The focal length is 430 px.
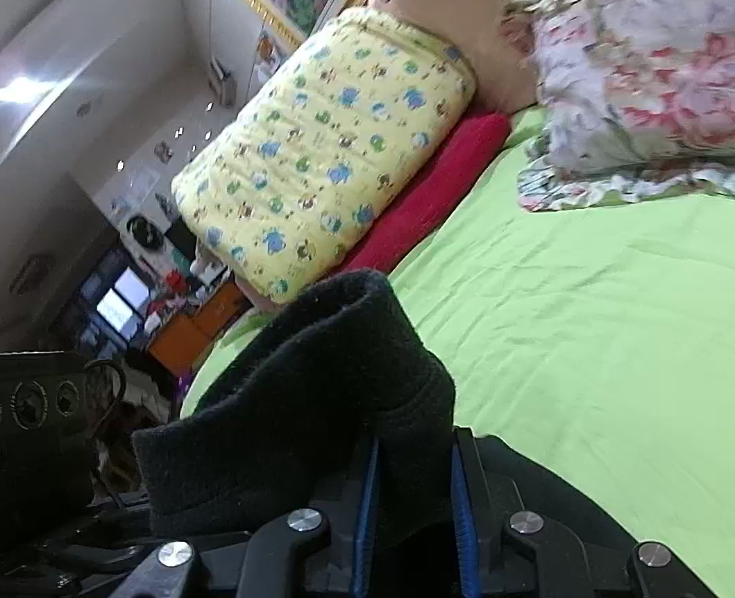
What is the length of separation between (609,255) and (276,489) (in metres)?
0.31

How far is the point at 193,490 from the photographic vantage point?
0.12 metres

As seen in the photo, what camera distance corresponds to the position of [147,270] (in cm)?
292.3

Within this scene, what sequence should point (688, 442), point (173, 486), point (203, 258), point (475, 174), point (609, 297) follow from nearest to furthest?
point (173, 486)
point (688, 442)
point (609, 297)
point (475, 174)
point (203, 258)

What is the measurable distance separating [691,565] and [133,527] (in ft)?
0.85

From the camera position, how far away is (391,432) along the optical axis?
0.11m

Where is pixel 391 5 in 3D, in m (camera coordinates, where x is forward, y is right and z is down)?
(0.597, 0.026, -0.497)

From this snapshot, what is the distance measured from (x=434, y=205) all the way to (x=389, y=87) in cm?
21.7

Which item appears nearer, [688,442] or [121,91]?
[688,442]

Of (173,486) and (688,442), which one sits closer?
(173,486)

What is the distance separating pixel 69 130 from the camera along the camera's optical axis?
7.187ft

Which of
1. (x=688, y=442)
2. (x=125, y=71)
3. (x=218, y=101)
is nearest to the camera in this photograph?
(x=688, y=442)

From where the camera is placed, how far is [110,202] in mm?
2676

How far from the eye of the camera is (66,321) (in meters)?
4.29

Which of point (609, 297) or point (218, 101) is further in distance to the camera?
point (218, 101)

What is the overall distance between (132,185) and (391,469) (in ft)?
10.73

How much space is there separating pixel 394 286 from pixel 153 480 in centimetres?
46.7

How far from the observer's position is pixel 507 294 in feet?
1.27

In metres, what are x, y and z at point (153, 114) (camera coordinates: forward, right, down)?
(2.704, -1.625, -1.386)

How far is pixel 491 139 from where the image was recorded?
59.6cm

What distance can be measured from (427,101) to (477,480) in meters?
0.64

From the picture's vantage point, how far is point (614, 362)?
24.7 centimetres

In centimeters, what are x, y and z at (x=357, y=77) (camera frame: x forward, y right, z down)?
(63.7, -2.4, -36.4)
